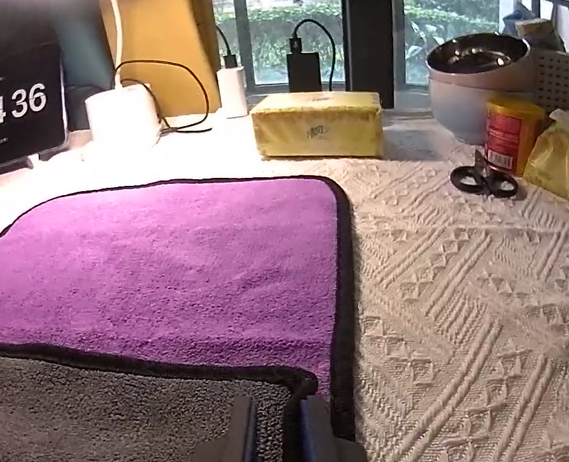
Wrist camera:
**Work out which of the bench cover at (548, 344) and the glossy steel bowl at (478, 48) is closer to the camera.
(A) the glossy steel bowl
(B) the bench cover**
(B) the bench cover

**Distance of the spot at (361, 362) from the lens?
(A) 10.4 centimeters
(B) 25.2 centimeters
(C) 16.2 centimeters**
(C) 16.2 centimeters

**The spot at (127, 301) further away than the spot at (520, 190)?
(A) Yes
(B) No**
(B) No

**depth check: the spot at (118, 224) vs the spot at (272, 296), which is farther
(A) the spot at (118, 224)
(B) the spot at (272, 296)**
(A) the spot at (118, 224)

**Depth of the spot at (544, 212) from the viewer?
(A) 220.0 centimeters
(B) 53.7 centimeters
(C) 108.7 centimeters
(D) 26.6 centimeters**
(D) 26.6 centimeters

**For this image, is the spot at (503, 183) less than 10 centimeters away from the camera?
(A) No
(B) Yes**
(A) No

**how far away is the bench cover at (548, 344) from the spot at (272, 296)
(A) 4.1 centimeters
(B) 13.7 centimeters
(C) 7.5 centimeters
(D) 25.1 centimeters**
(B) 13.7 centimeters

